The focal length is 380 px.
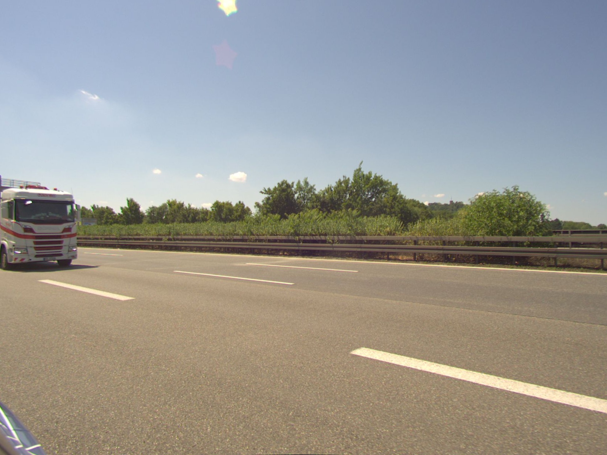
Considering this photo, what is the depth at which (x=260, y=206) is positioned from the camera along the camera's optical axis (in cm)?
5581

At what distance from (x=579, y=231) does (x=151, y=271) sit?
17.1 meters

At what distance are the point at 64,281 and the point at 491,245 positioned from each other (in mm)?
15561

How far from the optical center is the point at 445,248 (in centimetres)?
1576

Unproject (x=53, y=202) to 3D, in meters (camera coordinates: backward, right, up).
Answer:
(-18.83, -12.45, 1.22)

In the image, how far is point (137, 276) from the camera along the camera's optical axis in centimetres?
1313

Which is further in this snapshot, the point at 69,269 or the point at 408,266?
the point at 69,269

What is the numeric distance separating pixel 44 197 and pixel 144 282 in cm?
1111

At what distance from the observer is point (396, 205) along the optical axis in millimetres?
41514

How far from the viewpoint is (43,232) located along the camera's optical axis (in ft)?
59.6

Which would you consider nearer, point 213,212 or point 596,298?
point 596,298

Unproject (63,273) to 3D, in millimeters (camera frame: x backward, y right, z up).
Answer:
(-14271, -9077, -1709)

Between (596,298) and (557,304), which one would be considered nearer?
(557,304)

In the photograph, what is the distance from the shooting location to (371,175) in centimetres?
4468

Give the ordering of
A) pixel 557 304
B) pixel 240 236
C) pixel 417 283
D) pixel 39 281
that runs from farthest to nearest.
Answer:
pixel 240 236, pixel 39 281, pixel 417 283, pixel 557 304

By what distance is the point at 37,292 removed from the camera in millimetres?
9830

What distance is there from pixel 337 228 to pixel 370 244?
232 cm

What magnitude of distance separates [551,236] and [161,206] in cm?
6855

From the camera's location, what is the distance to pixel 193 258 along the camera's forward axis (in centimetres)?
2148

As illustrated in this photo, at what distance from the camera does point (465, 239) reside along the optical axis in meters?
15.5

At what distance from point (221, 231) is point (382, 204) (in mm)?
22204

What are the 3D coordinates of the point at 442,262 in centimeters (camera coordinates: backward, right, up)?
(-1610, 589, -145)

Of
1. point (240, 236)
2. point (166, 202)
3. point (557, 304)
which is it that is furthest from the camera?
point (166, 202)
